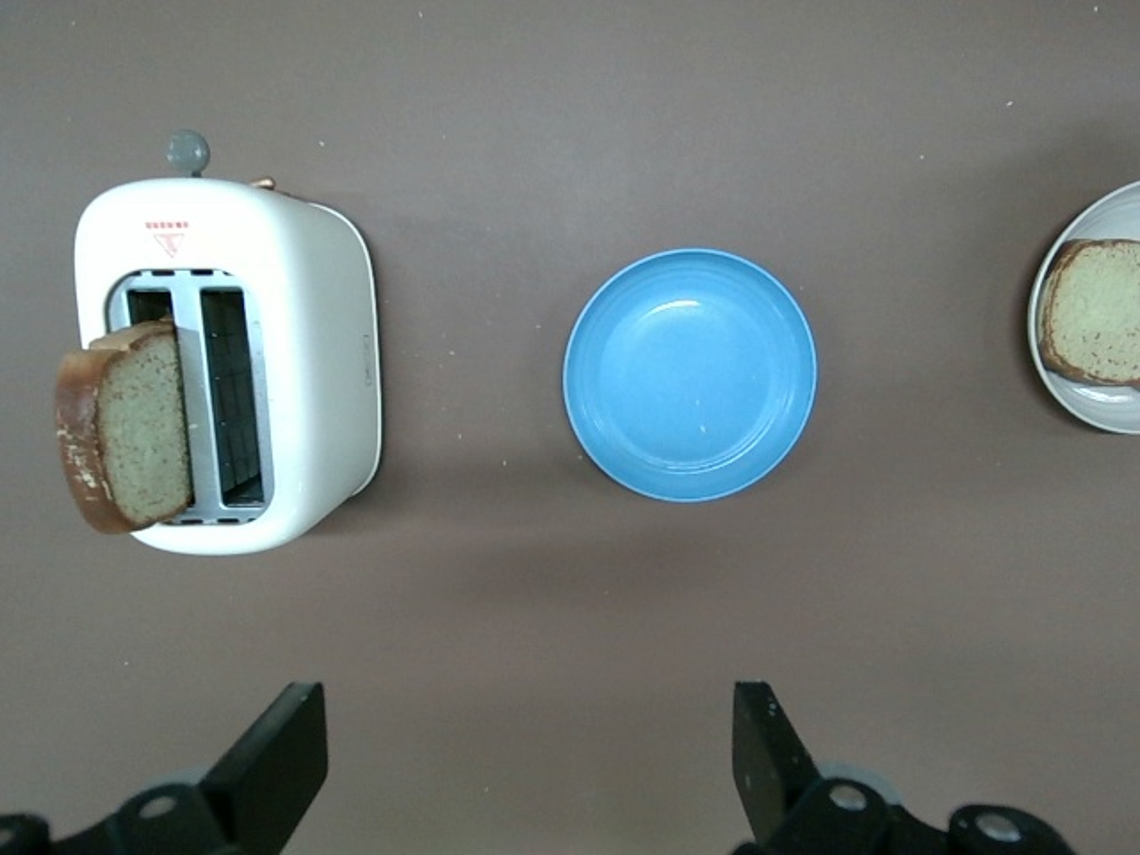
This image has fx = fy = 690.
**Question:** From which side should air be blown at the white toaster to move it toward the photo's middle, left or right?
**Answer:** left

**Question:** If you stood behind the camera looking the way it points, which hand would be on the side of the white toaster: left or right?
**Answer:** left

